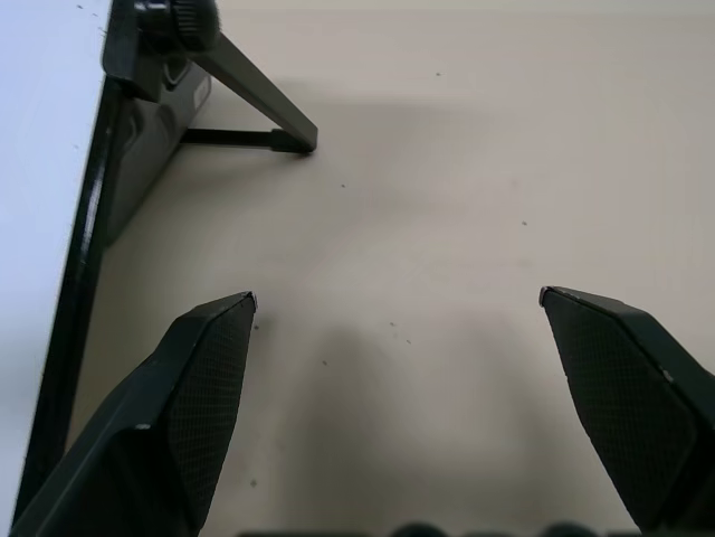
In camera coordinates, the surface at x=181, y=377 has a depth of 2.5 inches.
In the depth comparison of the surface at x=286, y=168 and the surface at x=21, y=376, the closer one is the surface at x=21, y=376.
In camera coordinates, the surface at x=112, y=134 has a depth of 4.0 inches.
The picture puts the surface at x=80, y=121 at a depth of 4.2 inches.
